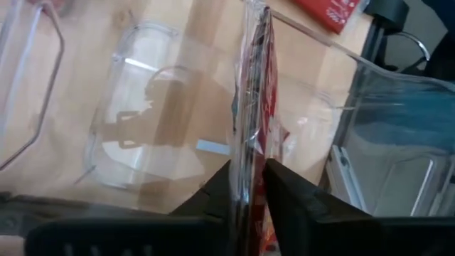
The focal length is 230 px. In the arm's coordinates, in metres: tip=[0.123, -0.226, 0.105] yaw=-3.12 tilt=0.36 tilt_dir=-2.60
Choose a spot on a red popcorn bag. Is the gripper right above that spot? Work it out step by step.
Red popcorn bag: pixel (254, 128)
Where the gripper would land: (203, 130)
Offset right in the image ≈ -0.004 m
Offset up in the image ≈ 0.022 m
Image right, in the arm's axes = (cos(yaw), sin(yaw)) = (cos(-3.12), sin(-3.12)) = (-1.000, -0.022)
Image up, in the arm's axes = (-sin(yaw), cos(yaw)) = (0.022, -1.000)
Move = offset right · image right + offset up · image up = -0.004 · (-1.000, -0.022) + 0.022 · (0.022, -1.000) = (0.004, -0.022) m
Goal = tip + move = (0.123, -0.226) + (0.004, -0.022) = (0.127, -0.248) m
Distance to move = √(0.004² + (-0.022)²) = 0.022 m
Lined up (within 0.02 m)? 0.022 ≥ 0.02, so no
